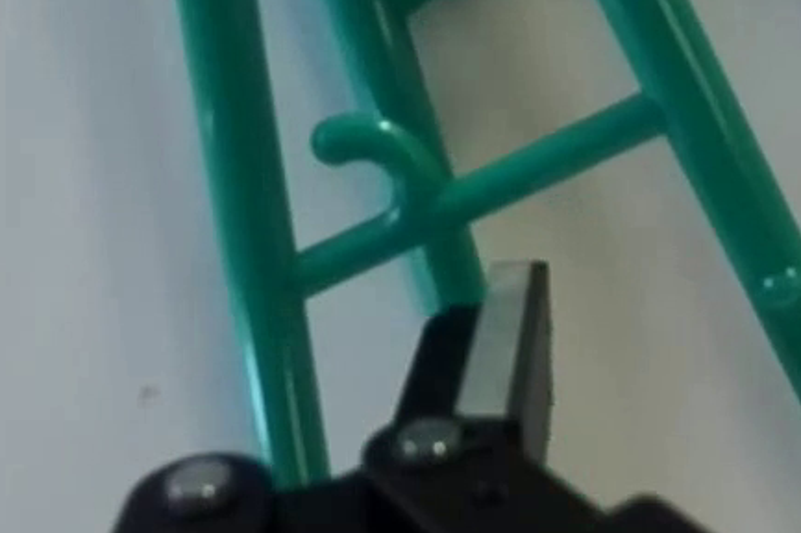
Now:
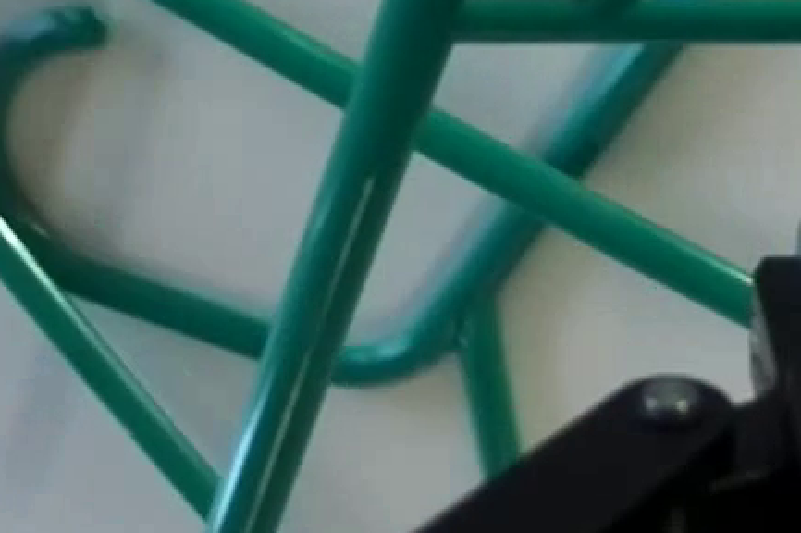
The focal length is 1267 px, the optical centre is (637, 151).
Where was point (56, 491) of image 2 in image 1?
out of view
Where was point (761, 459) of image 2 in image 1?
on the gripper
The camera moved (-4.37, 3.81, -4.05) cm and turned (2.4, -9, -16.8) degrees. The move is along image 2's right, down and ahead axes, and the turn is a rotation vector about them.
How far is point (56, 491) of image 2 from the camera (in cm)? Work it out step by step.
In image 1: out of view, so can't triangulate
Estimated depth: about 27.8 cm
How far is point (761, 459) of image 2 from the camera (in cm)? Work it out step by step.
In image 1: it moves with the camera, so can't triangulate
Estimated depth: about 12.0 cm
